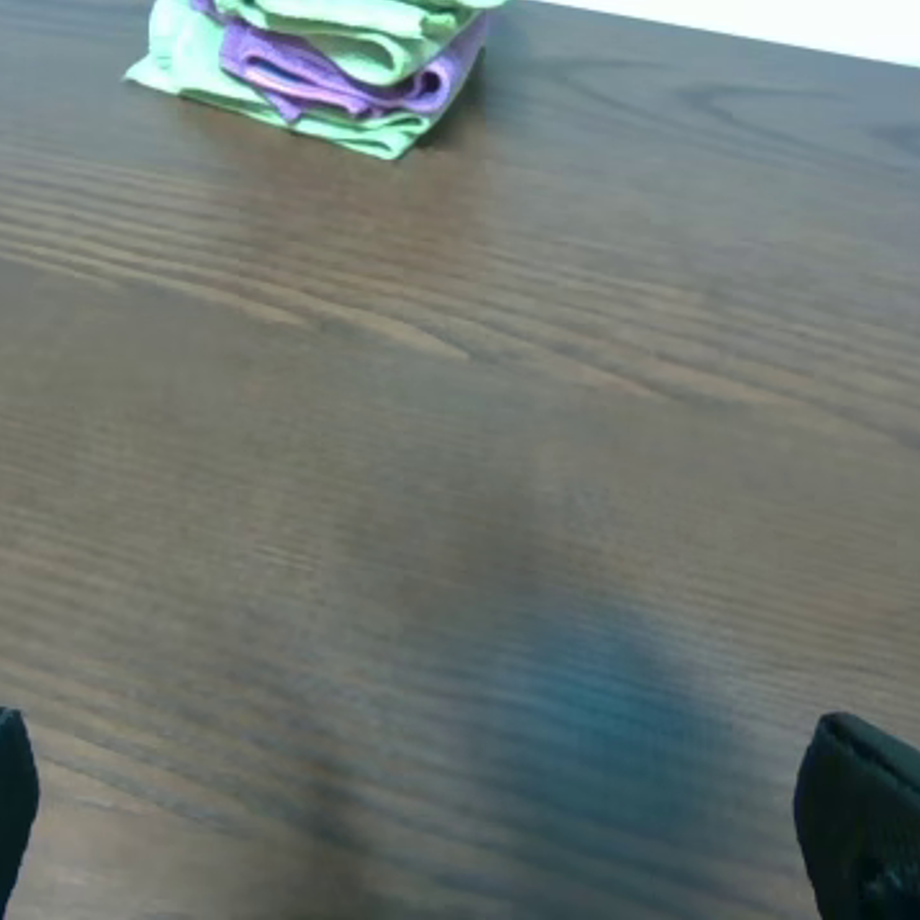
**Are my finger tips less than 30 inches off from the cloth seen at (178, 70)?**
Yep

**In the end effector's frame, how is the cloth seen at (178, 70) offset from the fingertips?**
4.6 inches left; 2.5 inches up; 15.3 inches forward

